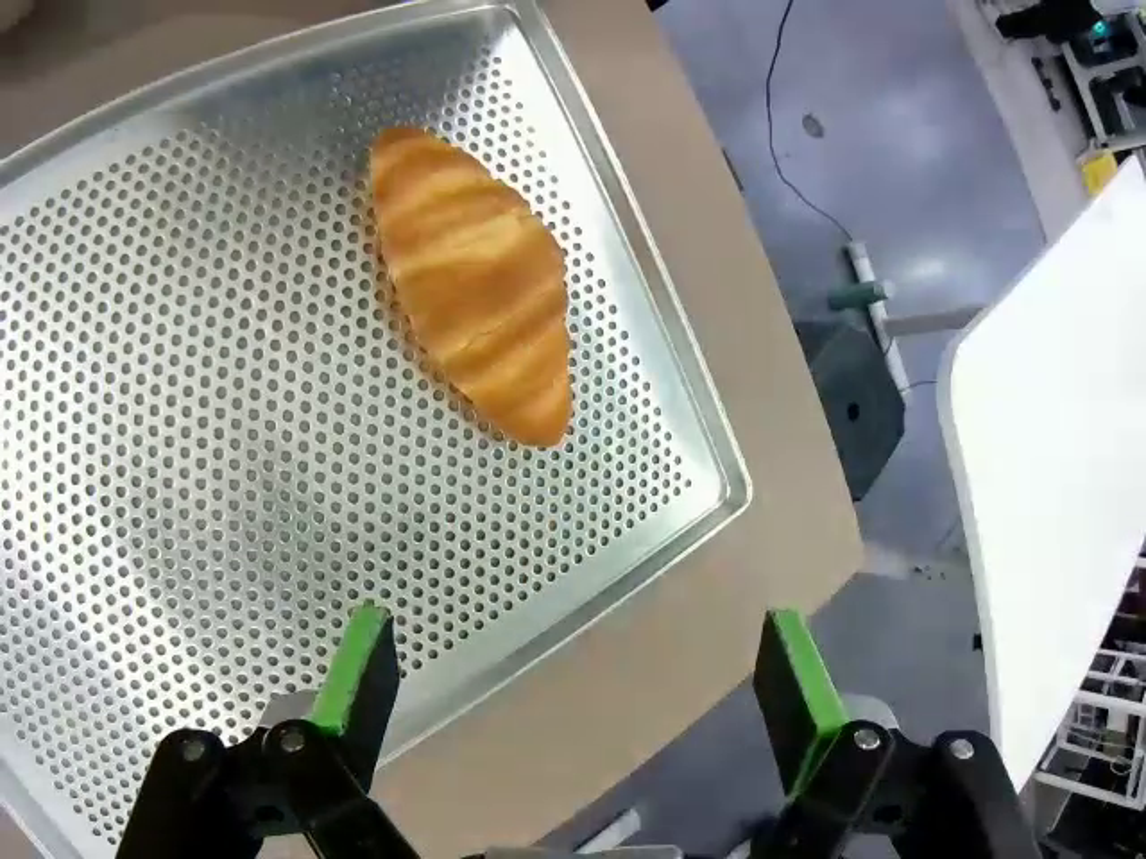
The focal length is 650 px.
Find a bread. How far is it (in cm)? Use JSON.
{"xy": [471, 258], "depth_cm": 21.9}
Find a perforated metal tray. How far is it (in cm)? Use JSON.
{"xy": [237, 457], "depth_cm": 22.8}
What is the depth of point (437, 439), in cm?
26.6
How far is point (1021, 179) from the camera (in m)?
2.21
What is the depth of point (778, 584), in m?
0.38
